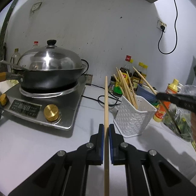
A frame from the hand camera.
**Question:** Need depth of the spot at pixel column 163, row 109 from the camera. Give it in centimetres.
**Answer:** I'd estimate 36.4 centimetres.

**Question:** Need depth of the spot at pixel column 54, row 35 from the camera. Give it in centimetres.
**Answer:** I'd estimate 47.9 centimetres.

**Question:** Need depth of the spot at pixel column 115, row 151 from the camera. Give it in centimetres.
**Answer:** I'd estimate 7.0 centimetres.

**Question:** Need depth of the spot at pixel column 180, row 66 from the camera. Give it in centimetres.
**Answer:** I'd estimate 57.8 centimetres.

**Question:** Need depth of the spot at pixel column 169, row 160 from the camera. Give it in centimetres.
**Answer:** I'd estimate 19.5 centimetres.

